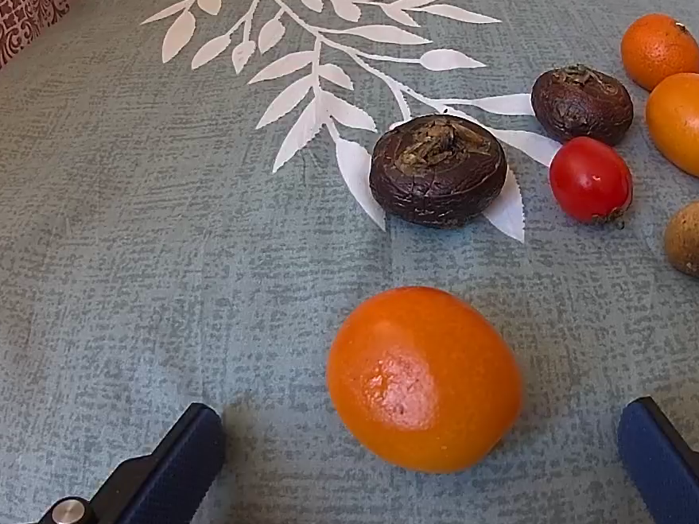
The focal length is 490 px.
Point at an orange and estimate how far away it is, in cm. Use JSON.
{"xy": [424, 379], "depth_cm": 8.9}
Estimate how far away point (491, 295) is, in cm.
13.3
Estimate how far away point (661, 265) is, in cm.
14.0
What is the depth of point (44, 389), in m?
0.11
